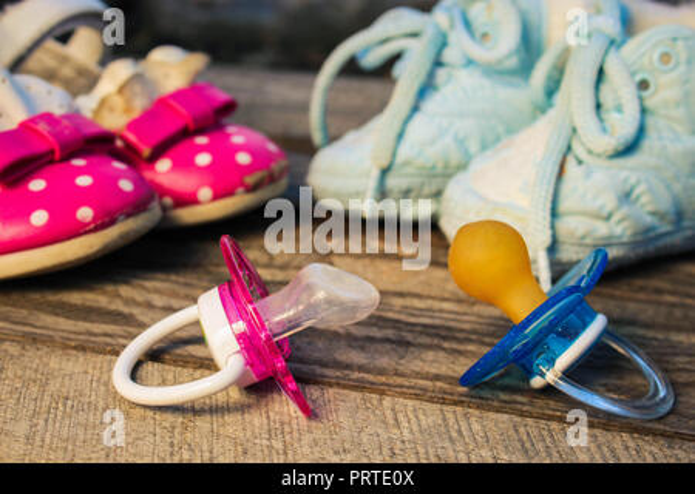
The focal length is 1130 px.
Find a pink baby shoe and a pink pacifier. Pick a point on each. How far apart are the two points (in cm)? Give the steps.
Pink baby shoe: at (203, 156), depth ~ 32.9 cm
Pink pacifier: at (249, 329), depth ~ 24.8 cm
Gap across the image ~ 4.9 cm
Depth gap = 32.9 - 24.8 = 8.1 cm
Distance = sqrt(gap across the image**2 + depth gap**2) = sqrt(4.9**2 + 8.1**2) = 9.5 cm
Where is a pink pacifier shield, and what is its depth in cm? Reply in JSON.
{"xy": [255, 324], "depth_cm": 24.7}
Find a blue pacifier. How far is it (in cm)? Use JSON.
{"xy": [545, 320], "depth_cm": 23.6}
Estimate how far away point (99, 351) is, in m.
0.271
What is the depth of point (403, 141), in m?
0.342
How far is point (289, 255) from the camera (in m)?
0.335
